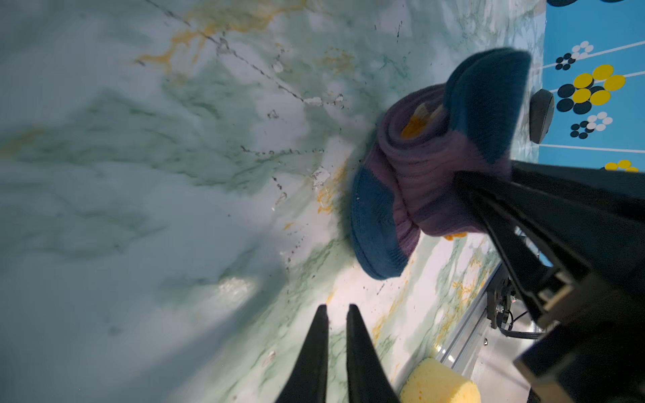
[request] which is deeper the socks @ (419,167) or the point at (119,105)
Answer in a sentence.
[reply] As for the socks @ (419,167) and the point at (119,105), the farther away is the socks @ (419,167).
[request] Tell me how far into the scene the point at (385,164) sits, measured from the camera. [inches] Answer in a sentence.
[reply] The point at (385,164) lies at roughly 5.3 in from the camera.
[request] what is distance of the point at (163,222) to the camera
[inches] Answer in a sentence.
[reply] The point at (163,222) sits 3.0 in from the camera.
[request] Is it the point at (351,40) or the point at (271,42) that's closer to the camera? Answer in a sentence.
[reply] Out of the point at (351,40) and the point at (271,42), closest to the camera is the point at (271,42).
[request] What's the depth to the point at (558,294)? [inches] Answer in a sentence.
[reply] The image puts the point at (558,294) at a depth of 3.4 in.
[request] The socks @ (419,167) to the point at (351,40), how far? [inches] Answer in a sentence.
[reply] The point at (351,40) lies at a distance from the socks @ (419,167) of about 3.0 in.
